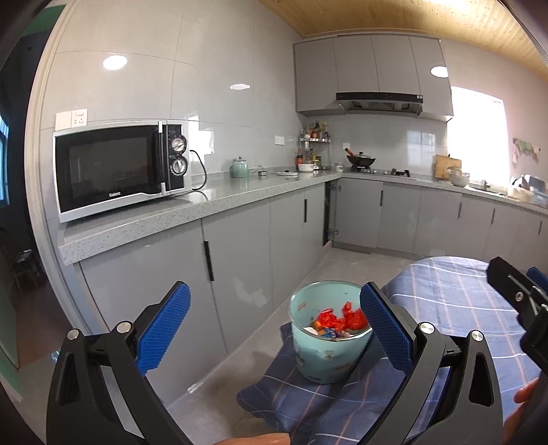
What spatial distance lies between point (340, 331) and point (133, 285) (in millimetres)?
538

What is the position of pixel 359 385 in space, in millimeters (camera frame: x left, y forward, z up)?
(-160, 290, -302)

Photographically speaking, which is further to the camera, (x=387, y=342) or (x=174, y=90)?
(x=174, y=90)

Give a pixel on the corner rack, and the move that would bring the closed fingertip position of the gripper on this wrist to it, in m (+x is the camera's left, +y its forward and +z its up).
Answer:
[313,137], offset (-0.460, 2.150, 1.054)

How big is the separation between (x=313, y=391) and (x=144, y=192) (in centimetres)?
75.1

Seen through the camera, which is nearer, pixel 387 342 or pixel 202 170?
pixel 387 342

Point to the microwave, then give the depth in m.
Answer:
[120,169], 0.484 m

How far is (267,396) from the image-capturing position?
428 millimetres

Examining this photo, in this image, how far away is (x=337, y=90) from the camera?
186.1 centimetres

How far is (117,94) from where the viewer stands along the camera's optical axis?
2.197 feet

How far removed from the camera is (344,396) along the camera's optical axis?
29.4 centimetres

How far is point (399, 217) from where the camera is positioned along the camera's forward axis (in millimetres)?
1726

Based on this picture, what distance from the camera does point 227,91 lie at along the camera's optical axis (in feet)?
4.240

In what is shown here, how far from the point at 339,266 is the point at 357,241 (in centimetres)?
38.8

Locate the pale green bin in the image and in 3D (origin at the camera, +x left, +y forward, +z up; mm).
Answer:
(329, 342), at (-106, 352, -225)

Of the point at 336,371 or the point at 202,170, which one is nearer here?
the point at 336,371

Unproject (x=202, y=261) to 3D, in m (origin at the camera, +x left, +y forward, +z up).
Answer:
(0.233, 0.654, -0.116)

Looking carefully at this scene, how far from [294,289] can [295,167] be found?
1.393 meters

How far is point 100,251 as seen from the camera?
34.5 centimetres

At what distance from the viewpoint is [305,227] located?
136.1 cm
